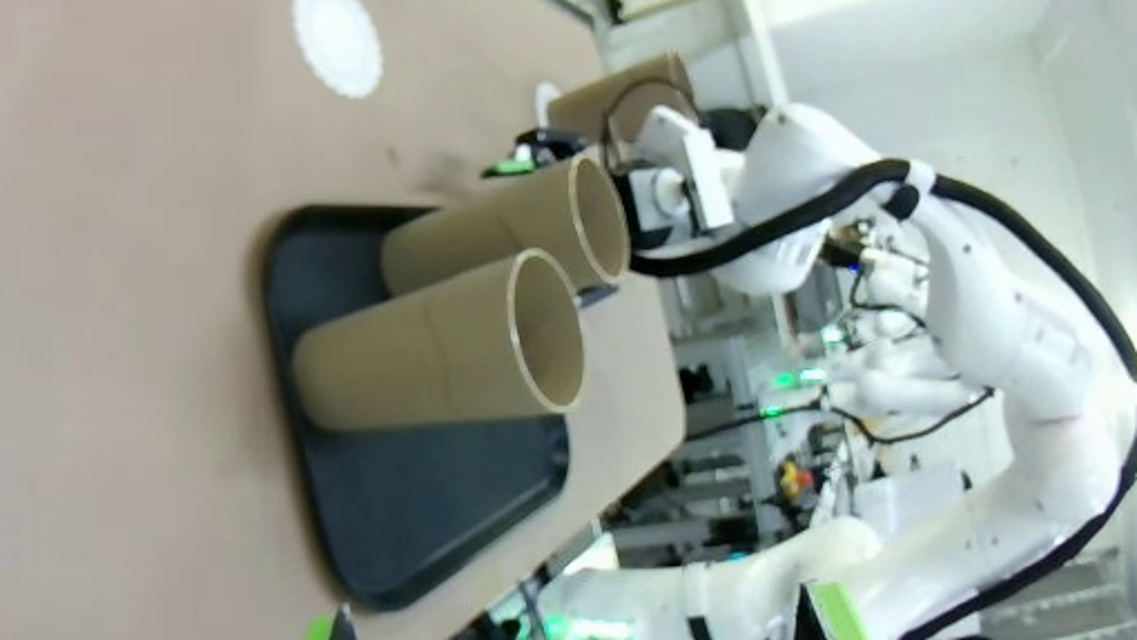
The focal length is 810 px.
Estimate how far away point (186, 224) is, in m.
0.419
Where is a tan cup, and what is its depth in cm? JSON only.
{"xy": [482, 344], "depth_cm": 39.1}
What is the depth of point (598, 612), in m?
0.967
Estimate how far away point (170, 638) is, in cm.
35.3
